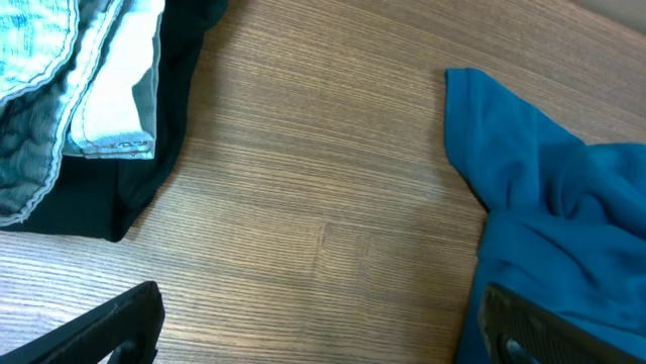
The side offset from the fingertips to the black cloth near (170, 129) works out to 0.098 meters left.
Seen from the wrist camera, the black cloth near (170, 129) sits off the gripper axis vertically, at 0.011 meters up.
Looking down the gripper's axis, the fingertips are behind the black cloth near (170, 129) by 0.132 meters.
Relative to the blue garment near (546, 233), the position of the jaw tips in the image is lower.
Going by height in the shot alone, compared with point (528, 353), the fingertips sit higher.
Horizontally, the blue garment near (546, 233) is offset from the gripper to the right.
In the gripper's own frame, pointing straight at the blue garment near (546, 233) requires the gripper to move down.
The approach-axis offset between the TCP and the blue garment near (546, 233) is 0.133 meters.
